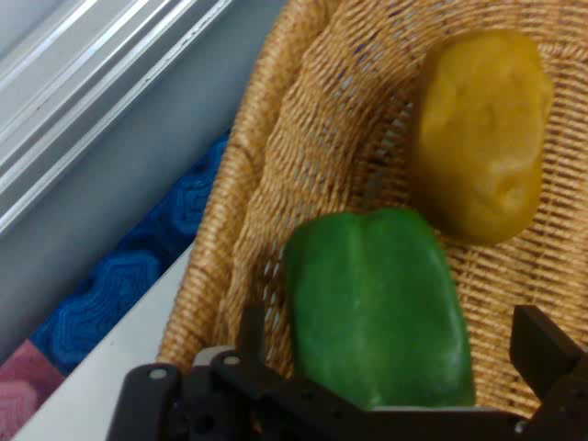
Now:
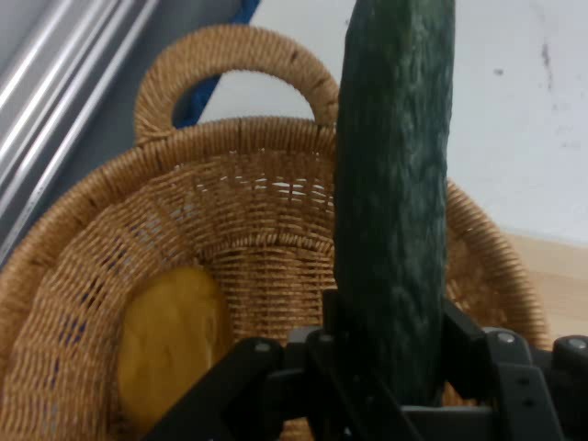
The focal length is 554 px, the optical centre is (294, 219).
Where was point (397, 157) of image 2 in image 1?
out of view
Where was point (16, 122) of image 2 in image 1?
out of view
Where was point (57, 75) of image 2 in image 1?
out of view
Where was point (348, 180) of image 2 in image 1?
out of view
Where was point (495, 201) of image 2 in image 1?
out of view
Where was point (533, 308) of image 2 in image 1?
out of view
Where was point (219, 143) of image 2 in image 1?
out of view
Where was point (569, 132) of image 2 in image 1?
out of view
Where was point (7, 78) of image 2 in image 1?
out of view
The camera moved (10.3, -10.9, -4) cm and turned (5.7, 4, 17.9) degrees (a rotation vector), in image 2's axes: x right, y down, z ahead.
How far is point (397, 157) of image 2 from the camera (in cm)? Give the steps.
Match in image 1: out of view, so can't triangulate
Depth ≈ 13.3 cm
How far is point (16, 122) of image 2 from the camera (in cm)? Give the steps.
Match in image 1: out of view, so can't triangulate
Depth ≈ 37.8 cm
